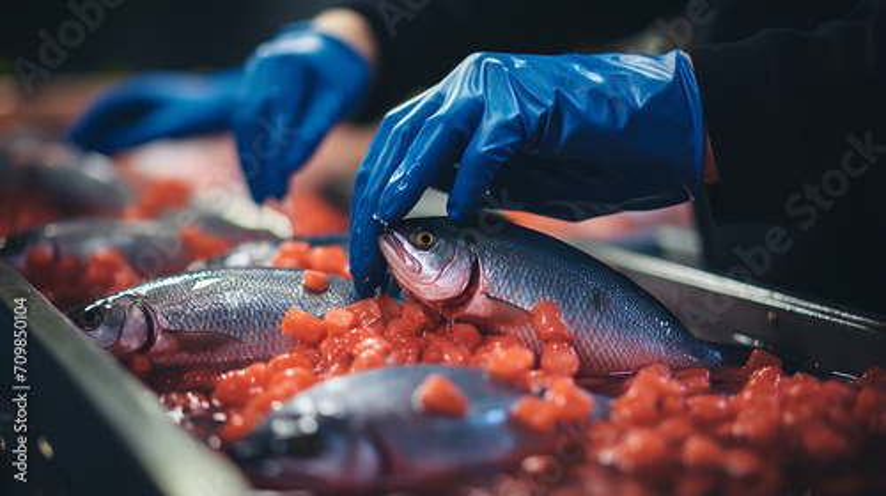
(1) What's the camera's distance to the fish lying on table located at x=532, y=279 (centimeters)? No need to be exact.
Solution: Maybe 51 cm.
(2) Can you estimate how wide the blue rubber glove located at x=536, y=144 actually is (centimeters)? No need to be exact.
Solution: The blue rubber glove located at x=536, y=144: about 10 cm.
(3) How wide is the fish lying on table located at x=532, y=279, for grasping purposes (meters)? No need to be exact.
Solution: 0.06 m
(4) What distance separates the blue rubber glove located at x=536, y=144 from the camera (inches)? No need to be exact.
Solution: That's 21 in.
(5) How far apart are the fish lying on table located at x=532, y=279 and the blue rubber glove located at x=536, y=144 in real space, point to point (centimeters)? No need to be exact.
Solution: Roughly 8 cm in a straight line.
